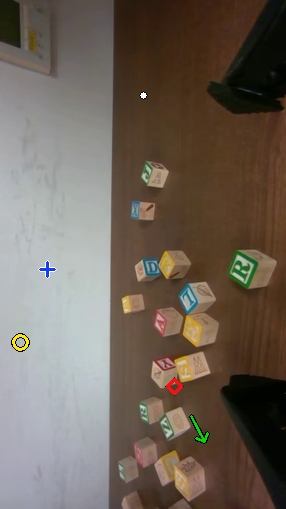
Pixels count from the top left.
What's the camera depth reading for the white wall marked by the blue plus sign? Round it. 22 in from the camera.
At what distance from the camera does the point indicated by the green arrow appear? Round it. Estimated at 14 in.
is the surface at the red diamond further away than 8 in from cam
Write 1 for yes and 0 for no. 1
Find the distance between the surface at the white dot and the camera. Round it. The camera is 19 in from the surface at the white dot.
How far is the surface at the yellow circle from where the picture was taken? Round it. About 22 in from the camera.
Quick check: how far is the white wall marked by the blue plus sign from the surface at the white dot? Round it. Close to 16 in.
